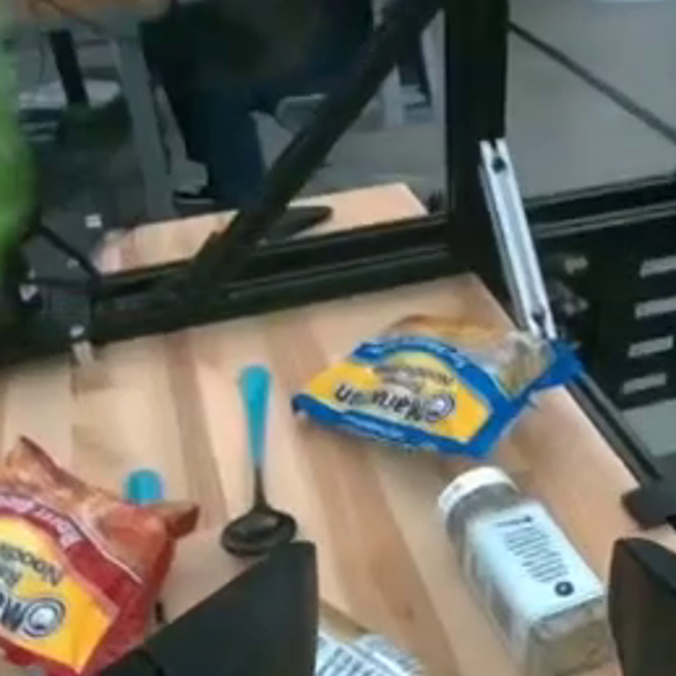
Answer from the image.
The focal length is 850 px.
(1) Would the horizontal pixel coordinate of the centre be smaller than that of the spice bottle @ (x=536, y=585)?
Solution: yes
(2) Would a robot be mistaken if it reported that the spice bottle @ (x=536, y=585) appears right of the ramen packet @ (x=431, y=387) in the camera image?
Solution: no
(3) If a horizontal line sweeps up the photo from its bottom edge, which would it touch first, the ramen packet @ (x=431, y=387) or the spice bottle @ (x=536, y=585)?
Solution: the spice bottle
